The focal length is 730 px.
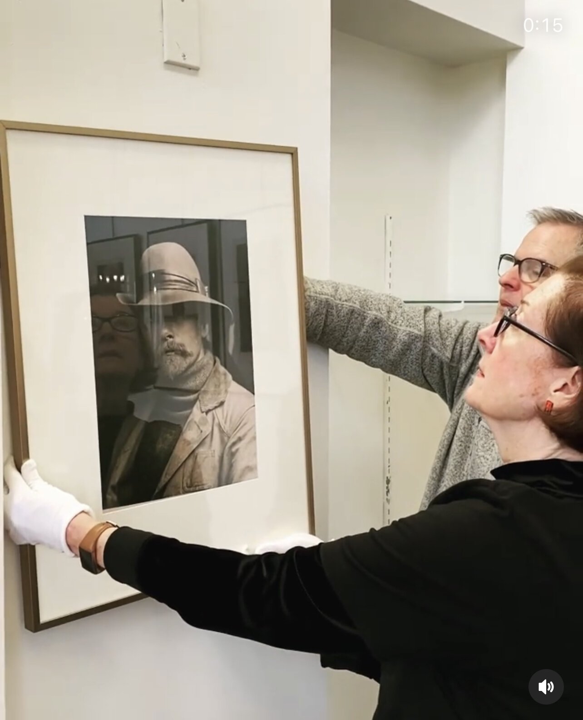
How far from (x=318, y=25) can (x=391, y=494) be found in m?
0.97

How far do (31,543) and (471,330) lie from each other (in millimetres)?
795

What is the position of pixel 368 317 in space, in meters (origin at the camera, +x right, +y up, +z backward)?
(0.12, 0.07, -1.20)

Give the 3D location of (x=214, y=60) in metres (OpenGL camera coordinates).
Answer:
(-0.10, 0.40, -0.97)

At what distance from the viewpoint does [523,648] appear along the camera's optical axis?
2.32 feet

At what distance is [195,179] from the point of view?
0.93 metres

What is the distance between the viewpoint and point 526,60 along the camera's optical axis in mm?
1559

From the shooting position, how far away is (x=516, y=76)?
5.18ft

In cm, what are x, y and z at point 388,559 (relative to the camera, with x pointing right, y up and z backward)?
(10, -20, -73)

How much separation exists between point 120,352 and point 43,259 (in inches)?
5.5

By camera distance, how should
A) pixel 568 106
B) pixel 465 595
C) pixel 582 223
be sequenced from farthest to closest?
pixel 568 106 → pixel 582 223 → pixel 465 595

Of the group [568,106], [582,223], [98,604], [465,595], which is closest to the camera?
[465,595]

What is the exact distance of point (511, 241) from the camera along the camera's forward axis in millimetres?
1622

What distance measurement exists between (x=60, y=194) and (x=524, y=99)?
3.74 ft

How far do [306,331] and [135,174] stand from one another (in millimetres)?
380

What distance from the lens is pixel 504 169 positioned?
1.63 metres

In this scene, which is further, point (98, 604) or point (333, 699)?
point (333, 699)

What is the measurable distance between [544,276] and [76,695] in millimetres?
887

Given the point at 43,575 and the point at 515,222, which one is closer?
the point at 43,575

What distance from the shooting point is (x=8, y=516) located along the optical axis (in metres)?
0.80

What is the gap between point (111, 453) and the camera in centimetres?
87

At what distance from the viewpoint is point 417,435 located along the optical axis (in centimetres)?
165
